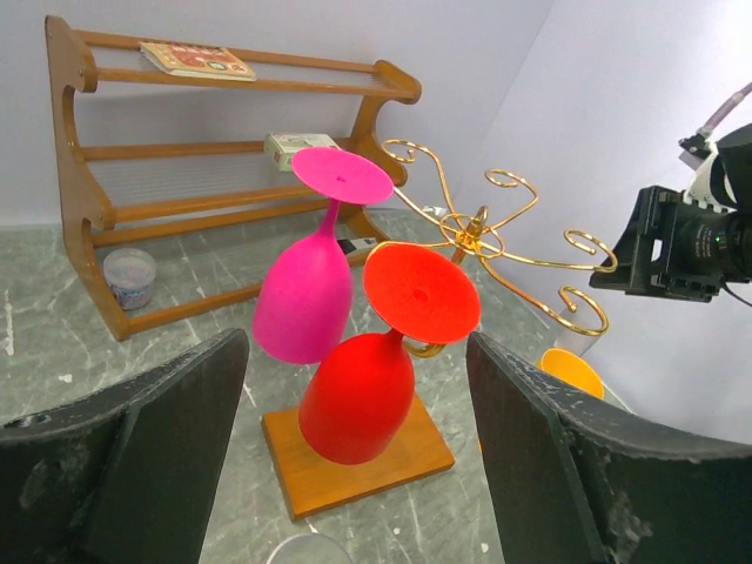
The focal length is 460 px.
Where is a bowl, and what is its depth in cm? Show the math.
Pixel: (129, 269)
Endpoints: (129, 248), (129, 309)
Span in the image = 309 - 248 = 61 px
True span: about 7.8 cm
Distance from the camera = focal length * true span / span in the image = 460 * 7.8 / 61 = 58.8 cm
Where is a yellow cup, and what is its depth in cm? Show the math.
Pixel: (559, 363)
Endpoints: (543, 354), (605, 386)
Span in the image = sqrt((605 - 543)^2 + (386 - 354)^2) = 70 px
True span: about 7.9 cm
Distance from the camera = focal length * true span / span in the image = 460 * 7.9 / 70 = 51.9 cm
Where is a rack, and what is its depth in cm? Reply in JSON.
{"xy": [79, 53], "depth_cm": 41.2}
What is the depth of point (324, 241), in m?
0.361
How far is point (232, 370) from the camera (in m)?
0.132
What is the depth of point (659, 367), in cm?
79.9
